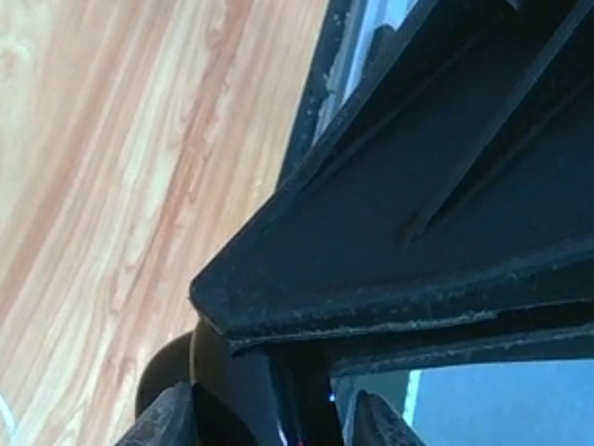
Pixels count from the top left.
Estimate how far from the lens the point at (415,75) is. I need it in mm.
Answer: The depth is 146 millimeters.
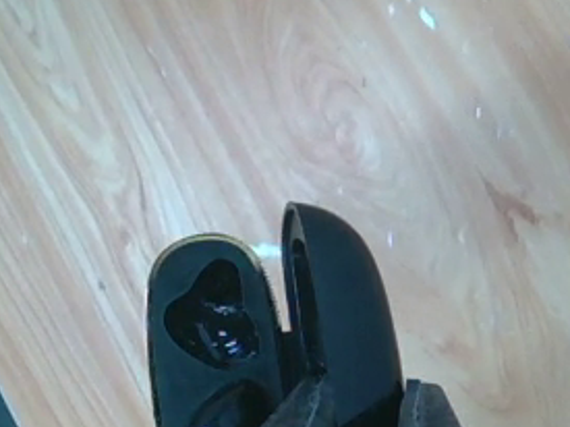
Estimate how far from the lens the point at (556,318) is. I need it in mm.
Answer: The depth is 296 millimeters.
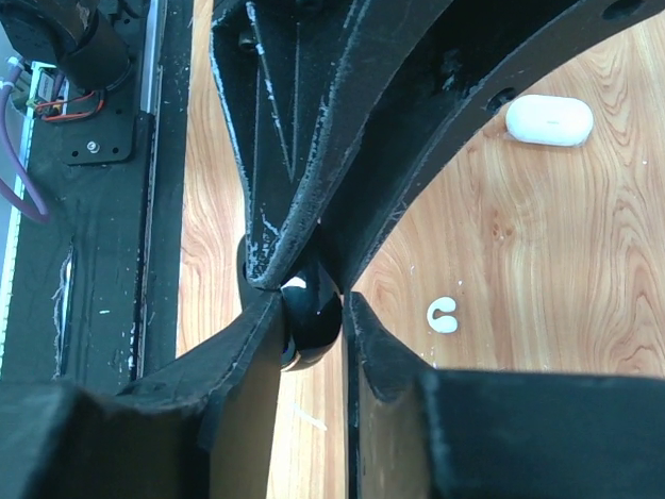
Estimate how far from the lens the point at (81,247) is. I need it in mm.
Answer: The depth is 407 millimeters.
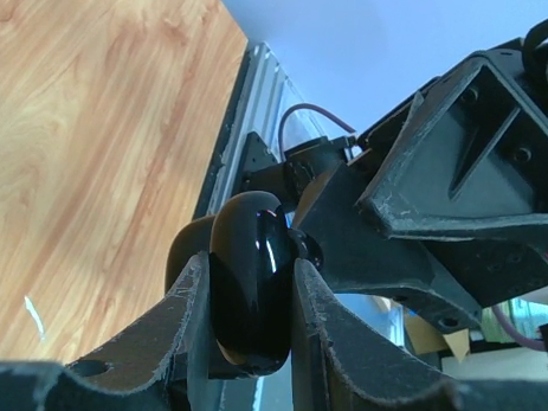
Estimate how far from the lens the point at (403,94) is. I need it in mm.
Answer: The depth is 877 millimeters.
